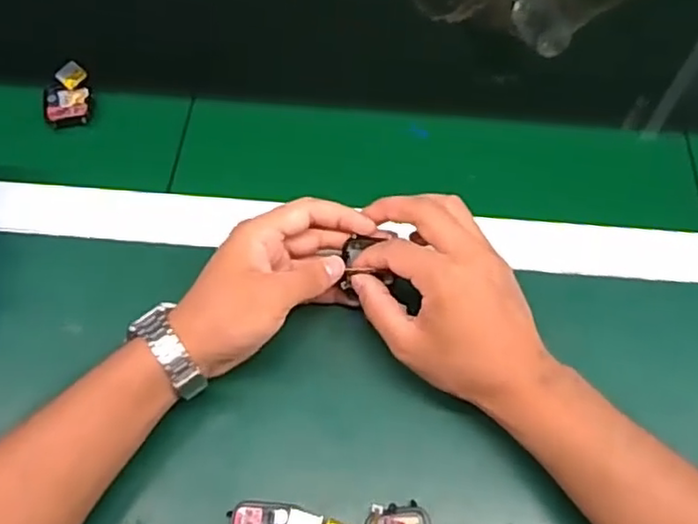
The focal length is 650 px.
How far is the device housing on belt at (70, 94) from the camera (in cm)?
53.3
